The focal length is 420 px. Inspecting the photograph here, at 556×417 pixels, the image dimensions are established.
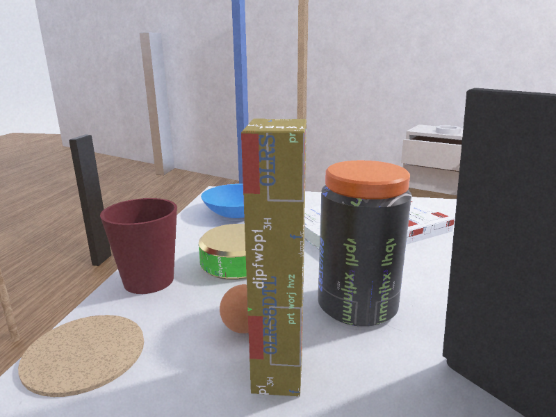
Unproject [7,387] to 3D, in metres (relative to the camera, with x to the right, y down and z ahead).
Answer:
(-0.206, 0.136, 0.319)

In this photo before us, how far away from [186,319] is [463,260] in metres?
0.251

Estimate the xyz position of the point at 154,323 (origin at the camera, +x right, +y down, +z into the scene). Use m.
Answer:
(-0.116, 0.108, 0.392)

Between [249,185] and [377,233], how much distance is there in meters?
0.141

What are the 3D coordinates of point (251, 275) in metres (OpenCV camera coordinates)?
(-0.017, 0.044, 0.275)

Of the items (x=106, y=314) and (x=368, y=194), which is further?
(x=106, y=314)

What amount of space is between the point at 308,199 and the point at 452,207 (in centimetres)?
23.2

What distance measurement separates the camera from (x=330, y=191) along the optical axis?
0.362m

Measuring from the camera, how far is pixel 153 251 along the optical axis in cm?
42.0

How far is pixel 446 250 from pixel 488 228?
277mm

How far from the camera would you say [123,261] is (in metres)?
0.422

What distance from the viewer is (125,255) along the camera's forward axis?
0.417 metres

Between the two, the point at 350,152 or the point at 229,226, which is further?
the point at 350,152

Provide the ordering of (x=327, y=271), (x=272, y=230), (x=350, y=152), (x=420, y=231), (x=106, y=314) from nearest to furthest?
1. (x=272, y=230)
2. (x=327, y=271)
3. (x=106, y=314)
4. (x=420, y=231)
5. (x=350, y=152)

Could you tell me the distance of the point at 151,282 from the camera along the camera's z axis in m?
0.435

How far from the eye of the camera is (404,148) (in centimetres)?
194.0

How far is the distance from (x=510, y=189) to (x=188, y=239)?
1.353 feet

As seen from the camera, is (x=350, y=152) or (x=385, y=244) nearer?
(x=385, y=244)

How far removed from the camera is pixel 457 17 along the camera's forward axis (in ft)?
7.588

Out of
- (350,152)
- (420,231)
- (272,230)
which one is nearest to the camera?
(272,230)

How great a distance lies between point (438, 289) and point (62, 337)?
14.53 inches

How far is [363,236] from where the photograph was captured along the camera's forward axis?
1.140ft

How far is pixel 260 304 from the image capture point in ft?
0.925
